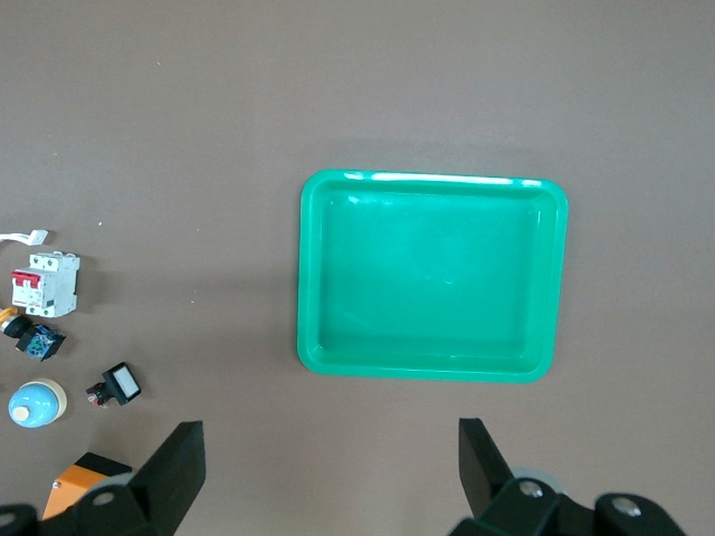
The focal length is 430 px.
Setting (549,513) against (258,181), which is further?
(258,181)

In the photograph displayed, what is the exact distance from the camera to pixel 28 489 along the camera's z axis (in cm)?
62.2

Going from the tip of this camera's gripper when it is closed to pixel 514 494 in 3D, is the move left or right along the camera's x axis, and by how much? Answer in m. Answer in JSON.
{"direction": "right", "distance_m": 0.048}

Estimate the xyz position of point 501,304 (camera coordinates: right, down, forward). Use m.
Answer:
(0.188, 0.046, 0.577)

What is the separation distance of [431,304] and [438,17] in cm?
36.2

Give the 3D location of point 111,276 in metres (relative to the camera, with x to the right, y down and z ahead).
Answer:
(-0.336, 0.009, 0.579)

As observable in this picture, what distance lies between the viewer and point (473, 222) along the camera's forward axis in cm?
56.4

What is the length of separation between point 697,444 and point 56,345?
0.896 meters

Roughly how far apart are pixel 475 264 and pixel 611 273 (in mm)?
182

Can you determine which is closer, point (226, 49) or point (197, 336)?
point (226, 49)

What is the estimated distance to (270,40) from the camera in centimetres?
53.7

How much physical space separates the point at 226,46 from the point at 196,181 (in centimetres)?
17.3

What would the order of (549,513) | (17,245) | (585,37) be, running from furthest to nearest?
(17,245) → (585,37) → (549,513)

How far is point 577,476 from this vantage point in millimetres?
609

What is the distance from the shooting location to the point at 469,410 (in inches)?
23.52

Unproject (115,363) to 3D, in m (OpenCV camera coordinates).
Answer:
(-0.340, 0.130, 0.596)

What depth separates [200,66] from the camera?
54.1 centimetres

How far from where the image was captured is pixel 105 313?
0.586m

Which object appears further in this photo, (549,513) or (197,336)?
(197,336)

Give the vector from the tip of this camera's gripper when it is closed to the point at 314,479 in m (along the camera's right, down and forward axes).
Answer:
(-0.054, 0.240, 0.451)

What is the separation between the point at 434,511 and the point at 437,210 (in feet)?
1.412

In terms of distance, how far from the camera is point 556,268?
1.796 ft

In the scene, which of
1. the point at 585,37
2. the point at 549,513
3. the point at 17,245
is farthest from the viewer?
the point at 17,245

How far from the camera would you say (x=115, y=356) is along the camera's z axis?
1.950 feet

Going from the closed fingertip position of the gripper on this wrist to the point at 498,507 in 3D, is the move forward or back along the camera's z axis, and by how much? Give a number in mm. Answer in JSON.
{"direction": "back", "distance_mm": 65}

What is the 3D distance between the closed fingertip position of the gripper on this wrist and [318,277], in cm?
41.1

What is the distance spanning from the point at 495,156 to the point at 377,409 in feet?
1.223
